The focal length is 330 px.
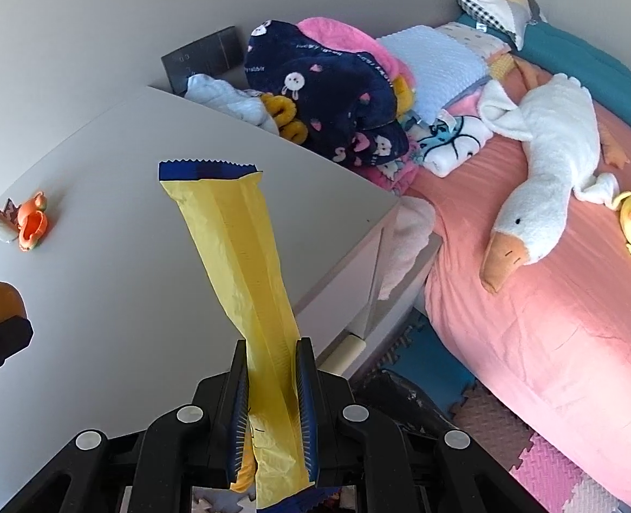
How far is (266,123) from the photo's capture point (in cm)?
44.9

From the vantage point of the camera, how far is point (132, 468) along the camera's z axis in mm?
56

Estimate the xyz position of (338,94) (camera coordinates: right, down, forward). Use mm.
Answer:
(40, -244, 461)

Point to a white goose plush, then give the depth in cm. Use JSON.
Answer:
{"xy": [545, 175], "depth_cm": 57.7}

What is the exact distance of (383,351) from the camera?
0.868 meters

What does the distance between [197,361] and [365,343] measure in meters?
0.419

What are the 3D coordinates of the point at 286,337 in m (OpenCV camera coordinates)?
(-0.009, 0.027, 0.108)

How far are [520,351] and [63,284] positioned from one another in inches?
32.68

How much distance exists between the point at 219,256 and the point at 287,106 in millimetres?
443

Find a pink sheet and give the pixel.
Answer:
(572, 337)

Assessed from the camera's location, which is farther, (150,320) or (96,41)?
(96,41)

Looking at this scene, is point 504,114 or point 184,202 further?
point 504,114

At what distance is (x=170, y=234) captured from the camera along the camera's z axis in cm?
27.5

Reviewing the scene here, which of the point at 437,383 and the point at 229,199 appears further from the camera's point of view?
the point at 437,383

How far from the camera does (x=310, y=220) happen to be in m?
0.276

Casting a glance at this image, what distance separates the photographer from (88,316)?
0.231 m

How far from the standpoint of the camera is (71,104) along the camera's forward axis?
0.392m

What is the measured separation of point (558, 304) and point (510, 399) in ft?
1.226

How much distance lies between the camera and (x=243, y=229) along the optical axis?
0.334 ft
